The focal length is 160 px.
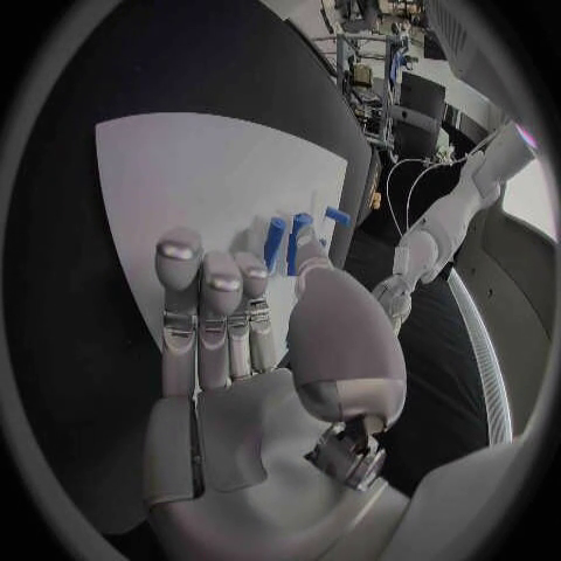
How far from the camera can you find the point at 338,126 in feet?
0.680

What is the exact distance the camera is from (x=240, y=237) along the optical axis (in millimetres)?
137

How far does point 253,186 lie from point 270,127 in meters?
0.047

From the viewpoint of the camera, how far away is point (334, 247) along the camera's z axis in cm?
43.7

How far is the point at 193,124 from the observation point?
0.230 ft

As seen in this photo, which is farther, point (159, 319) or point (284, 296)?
point (284, 296)

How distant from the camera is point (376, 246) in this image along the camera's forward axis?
2.117m

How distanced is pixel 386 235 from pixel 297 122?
9.380ft

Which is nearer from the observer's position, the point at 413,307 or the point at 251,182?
the point at 251,182

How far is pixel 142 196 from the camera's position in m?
0.065

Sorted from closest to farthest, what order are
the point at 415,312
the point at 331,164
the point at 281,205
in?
the point at 281,205, the point at 331,164, the point at 415,312

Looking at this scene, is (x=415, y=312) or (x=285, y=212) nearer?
(x=285, y=212)

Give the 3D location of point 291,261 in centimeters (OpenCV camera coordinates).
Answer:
(1.8, -1.7, 17.7)

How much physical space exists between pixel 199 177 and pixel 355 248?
2175 mm

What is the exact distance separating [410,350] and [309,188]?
1.296m

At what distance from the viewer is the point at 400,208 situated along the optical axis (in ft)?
6.309

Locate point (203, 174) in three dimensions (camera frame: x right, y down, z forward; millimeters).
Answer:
(-48, -57, 90)

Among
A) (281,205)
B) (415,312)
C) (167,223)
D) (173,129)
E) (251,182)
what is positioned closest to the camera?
(173,129)

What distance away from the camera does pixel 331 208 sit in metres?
0.241

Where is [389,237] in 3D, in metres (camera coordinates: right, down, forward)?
(1.935, -0.573, 2.222)

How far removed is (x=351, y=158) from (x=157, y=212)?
39.6cm

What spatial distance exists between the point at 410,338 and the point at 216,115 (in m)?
1.497

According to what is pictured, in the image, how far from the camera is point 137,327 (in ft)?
0.287
